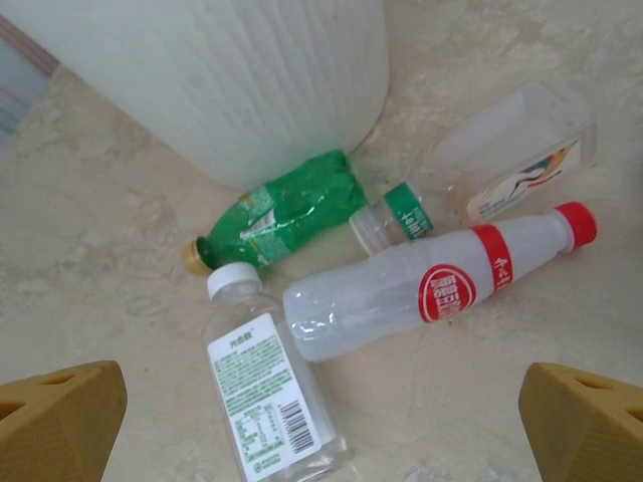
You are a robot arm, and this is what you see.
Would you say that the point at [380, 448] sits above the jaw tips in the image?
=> No.
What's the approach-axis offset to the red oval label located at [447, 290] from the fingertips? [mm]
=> Approximately 131mm.
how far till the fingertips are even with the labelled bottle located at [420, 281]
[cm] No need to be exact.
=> Approximately 14cm.
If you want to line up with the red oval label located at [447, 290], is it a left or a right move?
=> Right.
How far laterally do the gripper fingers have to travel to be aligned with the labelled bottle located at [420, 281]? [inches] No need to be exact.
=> 2in to the right.
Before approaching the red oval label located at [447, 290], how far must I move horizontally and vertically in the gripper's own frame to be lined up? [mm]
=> 75mm to the right / 63mm down.
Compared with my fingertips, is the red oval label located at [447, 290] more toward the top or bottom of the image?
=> Top.
